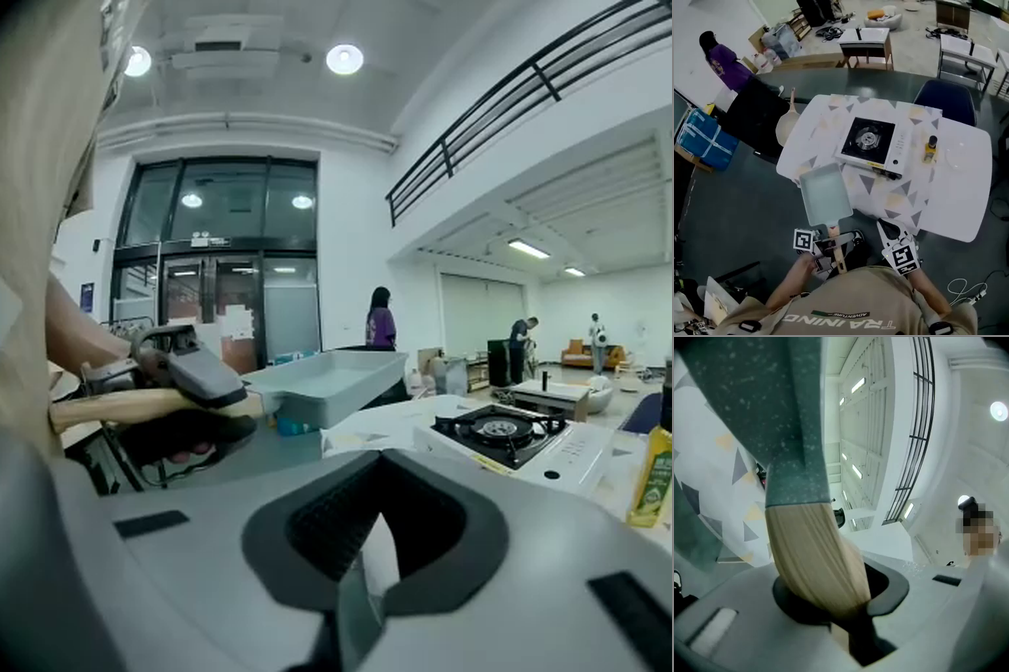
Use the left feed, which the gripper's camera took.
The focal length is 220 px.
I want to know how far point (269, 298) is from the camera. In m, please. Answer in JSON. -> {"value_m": 3.52}
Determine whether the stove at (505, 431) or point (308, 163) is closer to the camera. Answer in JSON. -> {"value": "stove at (505, 431)"}
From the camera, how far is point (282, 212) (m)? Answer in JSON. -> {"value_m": 3.55}
